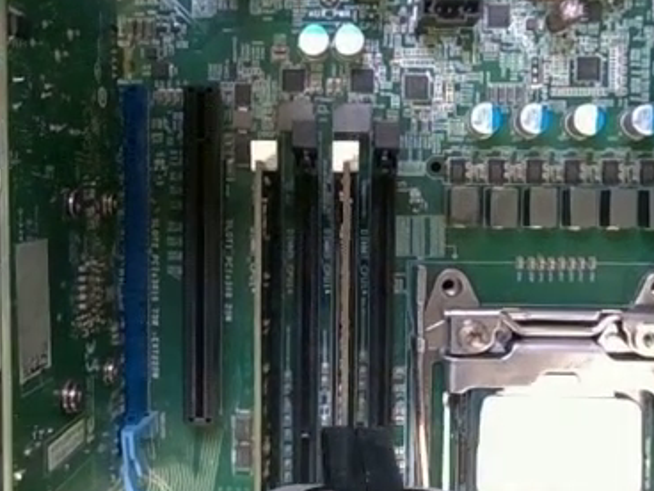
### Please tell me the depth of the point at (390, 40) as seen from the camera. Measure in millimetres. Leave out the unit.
188

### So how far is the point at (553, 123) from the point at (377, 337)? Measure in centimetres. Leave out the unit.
7.4

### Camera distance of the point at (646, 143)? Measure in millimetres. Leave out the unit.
189

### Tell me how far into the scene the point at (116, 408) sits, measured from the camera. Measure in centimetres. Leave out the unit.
17.8

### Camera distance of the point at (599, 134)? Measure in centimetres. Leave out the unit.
18.9

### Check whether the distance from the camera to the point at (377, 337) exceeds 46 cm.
no

